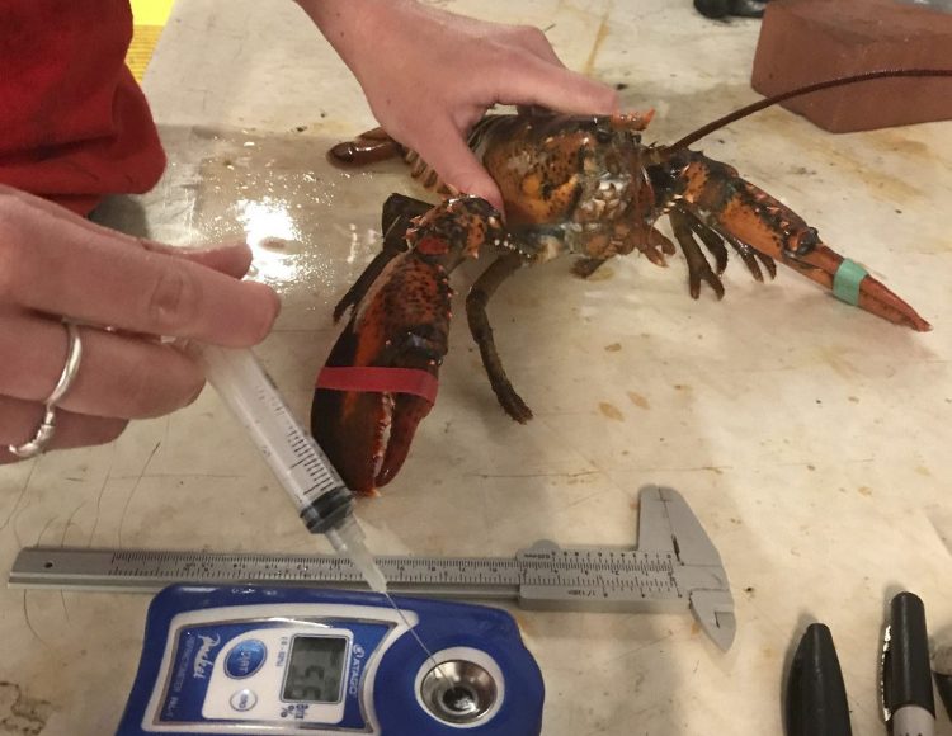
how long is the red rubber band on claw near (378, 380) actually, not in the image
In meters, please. roughly 0.038 m
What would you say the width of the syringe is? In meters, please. roughly 0.013 m
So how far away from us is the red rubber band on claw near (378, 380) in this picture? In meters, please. roughly 0.393 m
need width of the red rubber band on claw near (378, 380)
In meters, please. roughly 0.008 m
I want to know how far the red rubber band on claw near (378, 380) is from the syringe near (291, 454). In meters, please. roughly 0.069 m
